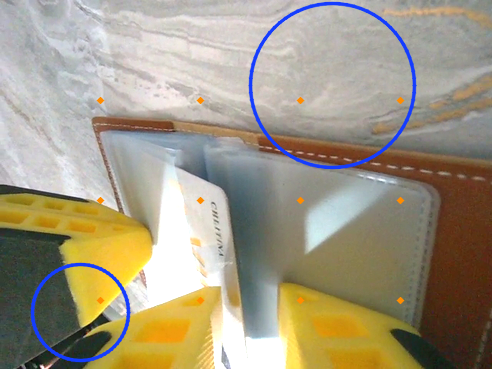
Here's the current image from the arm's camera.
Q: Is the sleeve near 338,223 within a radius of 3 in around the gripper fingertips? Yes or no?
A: Yes
